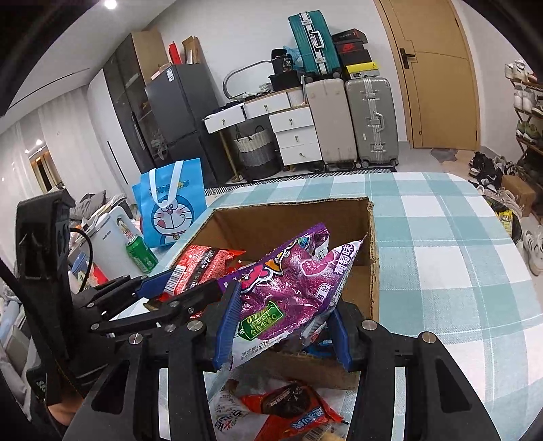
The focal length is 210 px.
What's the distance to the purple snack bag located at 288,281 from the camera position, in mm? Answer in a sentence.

From the viewpoint of this photo, the purple snack bag located at 288,281 is 110 mm away.

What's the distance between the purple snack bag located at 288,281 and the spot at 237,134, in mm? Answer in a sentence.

distance from the purple snack bag located at 288,281 to the spot at 237,134 is roughly 2607 mm

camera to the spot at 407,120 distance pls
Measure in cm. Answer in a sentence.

The range from the camera to the spot at 407,120 is 177.1 cm.

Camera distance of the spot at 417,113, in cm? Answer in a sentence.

The spot at 417,113 sits 165.7 cm from the camera.

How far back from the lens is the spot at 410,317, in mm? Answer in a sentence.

Looking through the camera, the spot at 410,317 is about 201 mm away.

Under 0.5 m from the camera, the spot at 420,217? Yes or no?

yes

